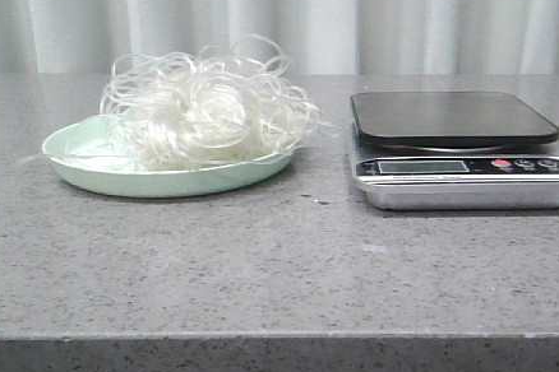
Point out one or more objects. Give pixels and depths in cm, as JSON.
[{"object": "white vermicelli noodle bundle", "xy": [234, 102], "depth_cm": 39.6}, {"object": "black silver kitchen scale", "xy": [417, 150], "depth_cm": 42.0}]
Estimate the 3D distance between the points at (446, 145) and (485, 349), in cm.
18.3
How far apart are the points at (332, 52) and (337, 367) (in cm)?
65.3
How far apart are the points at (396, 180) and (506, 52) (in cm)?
61.0
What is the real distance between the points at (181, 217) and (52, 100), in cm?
58.7
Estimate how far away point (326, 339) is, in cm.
26.0
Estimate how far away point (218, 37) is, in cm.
89.2
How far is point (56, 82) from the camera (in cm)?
85.2
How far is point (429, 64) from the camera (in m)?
0.842
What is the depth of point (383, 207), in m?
0.374
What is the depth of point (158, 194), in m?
0.388
